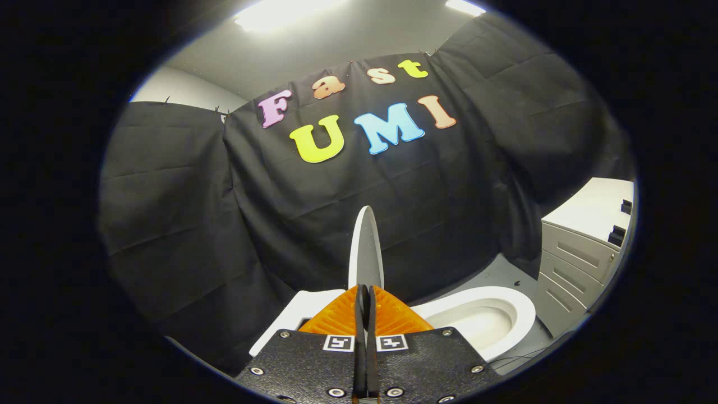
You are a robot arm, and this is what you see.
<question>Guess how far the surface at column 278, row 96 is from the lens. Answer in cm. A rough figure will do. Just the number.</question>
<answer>95</answer>
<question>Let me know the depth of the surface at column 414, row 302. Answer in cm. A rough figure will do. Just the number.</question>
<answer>112</answer>
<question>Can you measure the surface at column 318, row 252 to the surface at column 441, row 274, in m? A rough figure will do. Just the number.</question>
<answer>0.83</answer>
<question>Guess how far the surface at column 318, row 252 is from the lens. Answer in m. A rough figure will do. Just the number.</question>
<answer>1.03</answer>
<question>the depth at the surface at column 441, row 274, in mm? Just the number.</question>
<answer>1118</answer>
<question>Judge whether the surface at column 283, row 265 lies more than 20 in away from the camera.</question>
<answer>yes</answer>
